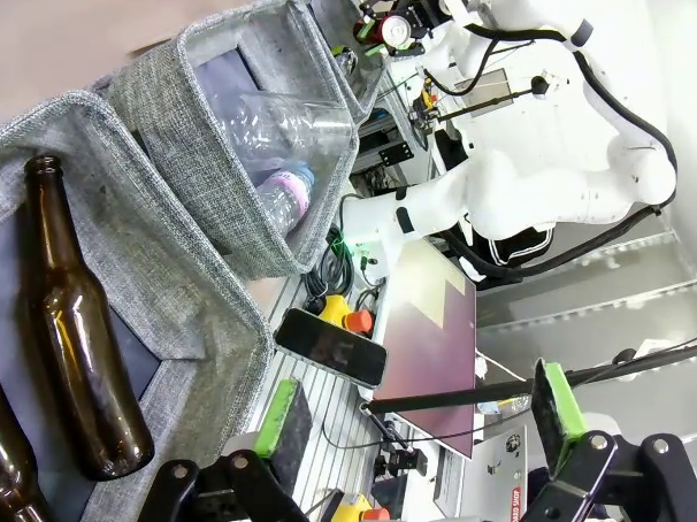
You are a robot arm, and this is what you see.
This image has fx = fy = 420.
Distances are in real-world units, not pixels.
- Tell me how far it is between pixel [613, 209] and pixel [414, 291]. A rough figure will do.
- ~54 cm
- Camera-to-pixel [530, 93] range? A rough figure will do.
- ~201 cm
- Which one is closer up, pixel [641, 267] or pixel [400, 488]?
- pixel [400, 488]
